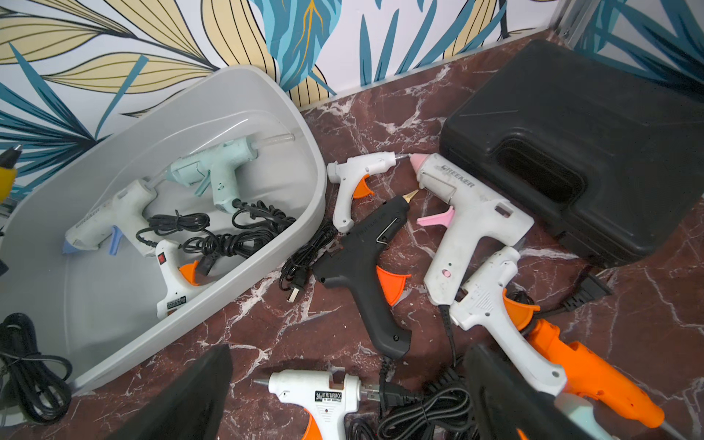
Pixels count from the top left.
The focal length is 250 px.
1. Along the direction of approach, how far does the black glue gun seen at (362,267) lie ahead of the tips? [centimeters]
roughly 17.9 centimeters
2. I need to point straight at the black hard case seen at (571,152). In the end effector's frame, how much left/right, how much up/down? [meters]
right: 0.239 meters, up: 0.027 meters
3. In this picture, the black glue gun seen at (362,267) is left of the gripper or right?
right
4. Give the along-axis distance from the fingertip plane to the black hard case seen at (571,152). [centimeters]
roughly 20.4 centimeters
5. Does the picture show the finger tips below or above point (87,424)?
above
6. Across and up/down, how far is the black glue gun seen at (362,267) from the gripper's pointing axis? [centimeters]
right: 1.8 centimeters, down: 9.6 centimeters
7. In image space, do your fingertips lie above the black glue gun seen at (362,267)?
no
